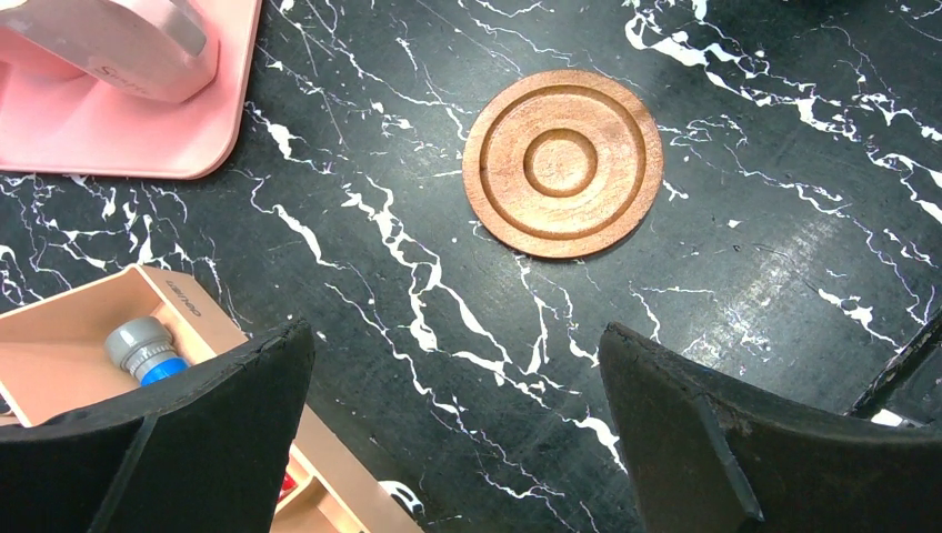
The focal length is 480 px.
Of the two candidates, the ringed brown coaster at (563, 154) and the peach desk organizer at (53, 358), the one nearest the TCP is the ringed brown coaster.
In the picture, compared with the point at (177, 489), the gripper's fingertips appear higher.
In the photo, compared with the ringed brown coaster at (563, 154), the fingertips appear lower.
